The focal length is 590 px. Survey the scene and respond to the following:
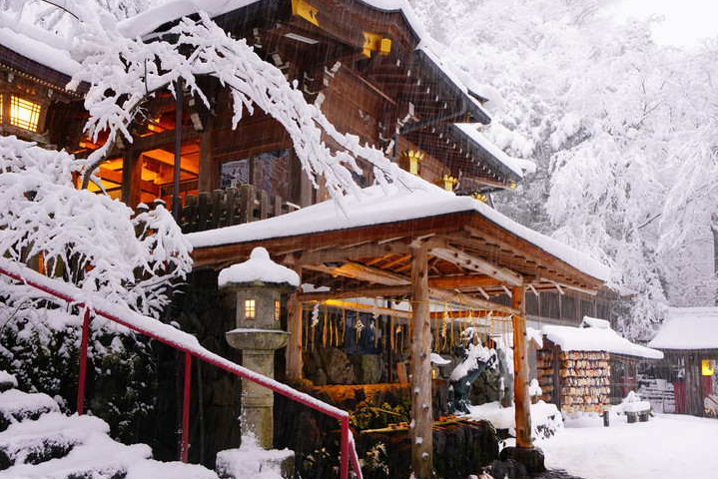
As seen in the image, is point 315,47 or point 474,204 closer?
point 474,204

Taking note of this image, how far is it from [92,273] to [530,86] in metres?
25.7

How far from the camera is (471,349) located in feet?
44.0

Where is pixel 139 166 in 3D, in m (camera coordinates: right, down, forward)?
(-4.90, -1.62, 13.39)

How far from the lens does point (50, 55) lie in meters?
9.30

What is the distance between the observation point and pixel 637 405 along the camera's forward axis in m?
20.2

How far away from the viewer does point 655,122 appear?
90.5 ft

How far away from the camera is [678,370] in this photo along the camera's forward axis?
2720 cm

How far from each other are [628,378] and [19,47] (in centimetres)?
2357

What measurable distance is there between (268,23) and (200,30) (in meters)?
3.78

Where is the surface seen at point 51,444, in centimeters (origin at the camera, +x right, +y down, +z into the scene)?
(-252, 169, 481)

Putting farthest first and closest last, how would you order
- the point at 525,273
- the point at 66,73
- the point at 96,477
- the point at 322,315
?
the point at 322,315
the point at 525,273
the point at 66,73
the point at 96,477

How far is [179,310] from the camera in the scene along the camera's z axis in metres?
9.46

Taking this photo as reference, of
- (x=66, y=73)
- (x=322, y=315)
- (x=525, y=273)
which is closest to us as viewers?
(x=66, y=73)

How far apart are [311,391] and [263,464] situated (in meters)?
2.67

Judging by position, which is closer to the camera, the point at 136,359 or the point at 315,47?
the point at 136,359

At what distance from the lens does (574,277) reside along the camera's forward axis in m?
10.1

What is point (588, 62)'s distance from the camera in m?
28.2

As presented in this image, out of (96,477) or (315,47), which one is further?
(315,47)

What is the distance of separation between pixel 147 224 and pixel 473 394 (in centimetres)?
1211

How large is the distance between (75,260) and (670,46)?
28702mm

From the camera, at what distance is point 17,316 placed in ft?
21.4

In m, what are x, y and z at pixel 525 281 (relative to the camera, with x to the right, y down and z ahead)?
(3.19, 0.82, 11.15)
